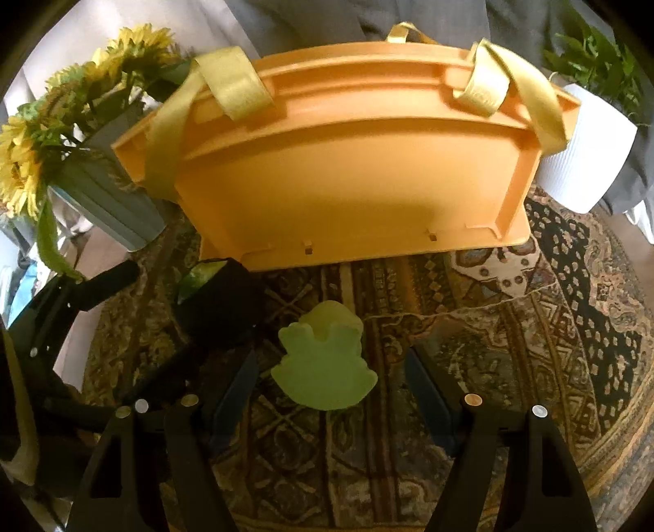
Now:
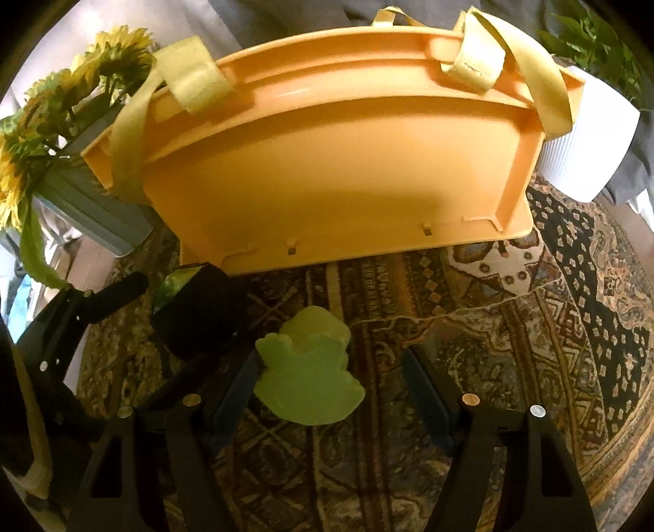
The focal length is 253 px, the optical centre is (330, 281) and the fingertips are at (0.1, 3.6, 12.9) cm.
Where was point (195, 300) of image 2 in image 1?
[220, 292]
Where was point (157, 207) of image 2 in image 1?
[185, 203]
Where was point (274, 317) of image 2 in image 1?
[290, 311]
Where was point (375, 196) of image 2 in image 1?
[387, 204]
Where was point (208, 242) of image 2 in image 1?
[228, 240]
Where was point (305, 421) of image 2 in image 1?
[319, 406]
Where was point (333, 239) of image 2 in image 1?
[347, 241]
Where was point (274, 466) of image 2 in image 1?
[288, 451]
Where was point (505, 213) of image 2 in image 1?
[504, 222]
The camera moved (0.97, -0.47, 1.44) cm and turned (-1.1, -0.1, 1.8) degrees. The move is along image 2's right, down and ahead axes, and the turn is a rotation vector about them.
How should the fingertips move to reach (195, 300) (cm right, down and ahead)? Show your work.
Match in image 1: (220, 292)
Lens distortion: too large to triangulate
Depth by eye: about 11.8 cm
Right of the camera: about -7.1 cm
Down from the camera: about 1.0 cm
From the fingertips = (right, down, depth) - fingertips = (-7.1, 1.0, 11.8) - (0.1, 3.6, 12.9) = (-7.2, -2.6, -1.1) cm
Between the fingers? no
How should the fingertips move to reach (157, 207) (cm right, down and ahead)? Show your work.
Match in image 1: (185, 203)
Lens distortion: too large to triangulate
Depth by eye: about 11.9 cm
Right of the camera: about -10.2 cm
Down from the camera: about -4.3 cm
From the fingertips = (right, down, depth) - fingertips = (-10.2, -4.3, 11.9) - (0.1, 3.6, 12.9) = (-10.3, -7.9, -1.0) cm
Between the fingers? no
